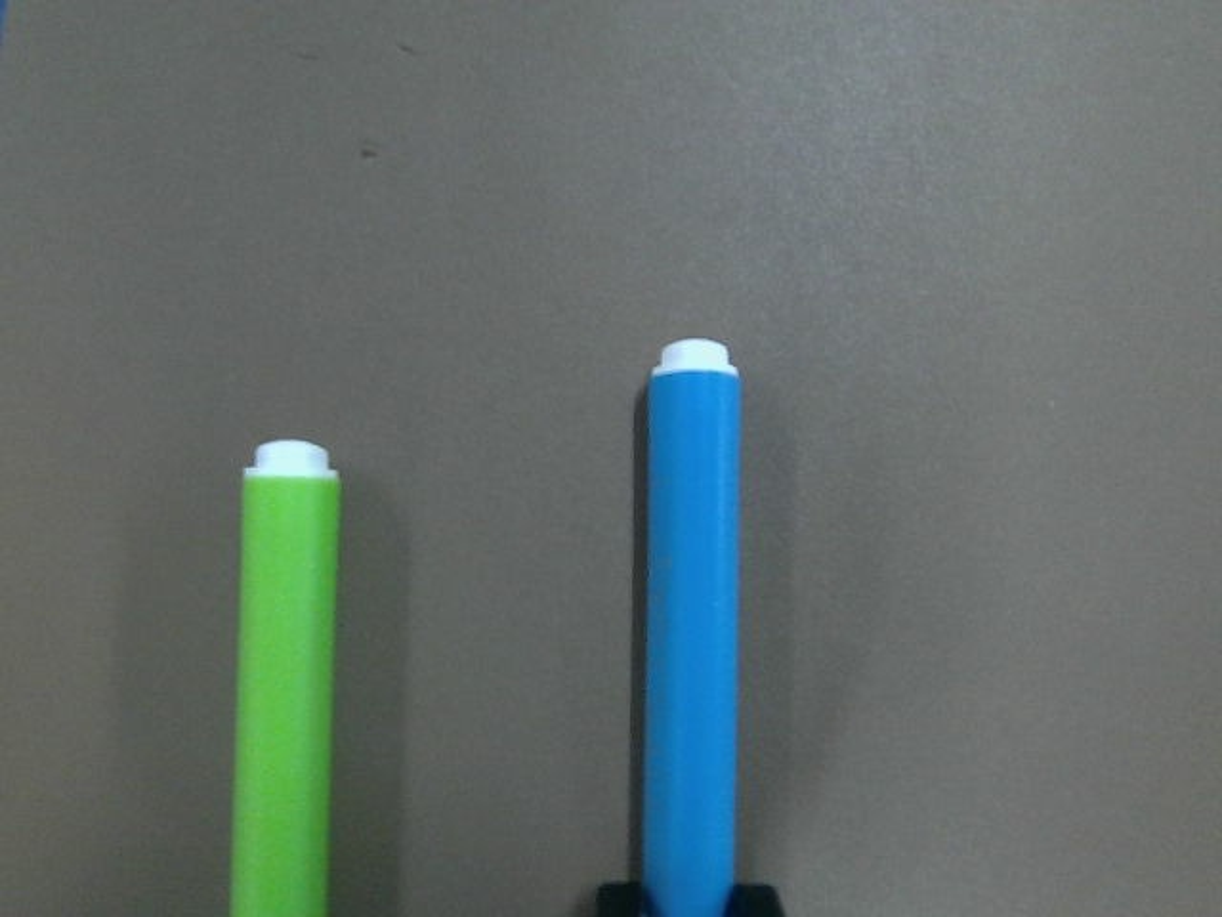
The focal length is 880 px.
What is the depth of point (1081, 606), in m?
0.163
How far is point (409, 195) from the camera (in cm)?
16.4
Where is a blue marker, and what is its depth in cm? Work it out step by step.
Location: (694, 386)
Edge pixels: (648, 627), (736, 628)
Size in the image = √((736 − 648)² + (628 − 627)²) = 88 px
Real size ≈ 1.5 cm
Depth = focal length × real size ÷ size in the image = 880 × 1.5 ÷ 88 = 15.0 cm
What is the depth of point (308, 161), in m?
0.163
